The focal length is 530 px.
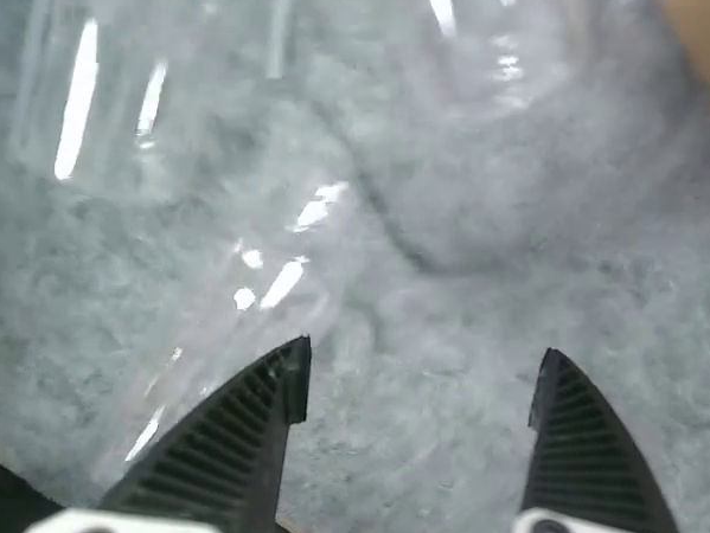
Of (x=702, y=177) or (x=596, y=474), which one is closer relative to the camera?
(x=596, y=474)

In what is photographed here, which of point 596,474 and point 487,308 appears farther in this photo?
point 487,308

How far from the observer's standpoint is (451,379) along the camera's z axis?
0.617 ft

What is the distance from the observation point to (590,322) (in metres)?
0.18

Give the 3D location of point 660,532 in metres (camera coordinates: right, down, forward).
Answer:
(0.044, 0.038, 0.075)

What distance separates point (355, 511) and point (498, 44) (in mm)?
172

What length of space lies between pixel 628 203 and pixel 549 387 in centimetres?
8.5

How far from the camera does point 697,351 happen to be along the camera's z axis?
18.3 cm

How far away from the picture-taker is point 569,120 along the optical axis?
15.9 centimetres

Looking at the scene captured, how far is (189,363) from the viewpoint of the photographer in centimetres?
18.7

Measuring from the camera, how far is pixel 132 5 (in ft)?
0.48

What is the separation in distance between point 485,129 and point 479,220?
0.092 feet

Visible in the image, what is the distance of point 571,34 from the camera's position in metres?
0.15

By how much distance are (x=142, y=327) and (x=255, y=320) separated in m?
0.04

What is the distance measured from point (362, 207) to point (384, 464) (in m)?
0.10

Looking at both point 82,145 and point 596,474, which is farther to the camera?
point 82,145

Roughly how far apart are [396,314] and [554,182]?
0.215 feet

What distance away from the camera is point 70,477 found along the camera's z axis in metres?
0.21

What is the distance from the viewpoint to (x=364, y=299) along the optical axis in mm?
178

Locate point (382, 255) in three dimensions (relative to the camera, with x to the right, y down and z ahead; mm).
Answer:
(9, -4, 174)

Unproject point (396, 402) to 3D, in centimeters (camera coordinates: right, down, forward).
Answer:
(1.5, 4.9, 19.0)
